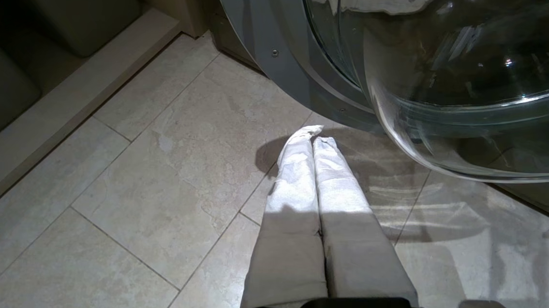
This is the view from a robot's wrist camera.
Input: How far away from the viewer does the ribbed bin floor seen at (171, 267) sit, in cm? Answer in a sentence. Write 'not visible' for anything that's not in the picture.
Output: not visible
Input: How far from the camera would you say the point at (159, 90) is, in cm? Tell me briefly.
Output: About 90.2 centimeters.
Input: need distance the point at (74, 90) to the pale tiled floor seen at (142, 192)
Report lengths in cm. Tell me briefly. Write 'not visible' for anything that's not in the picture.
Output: About 35.2 centimeters, straight-line.
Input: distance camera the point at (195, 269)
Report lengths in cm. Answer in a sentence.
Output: I'd estimate 68.2 centimeters.
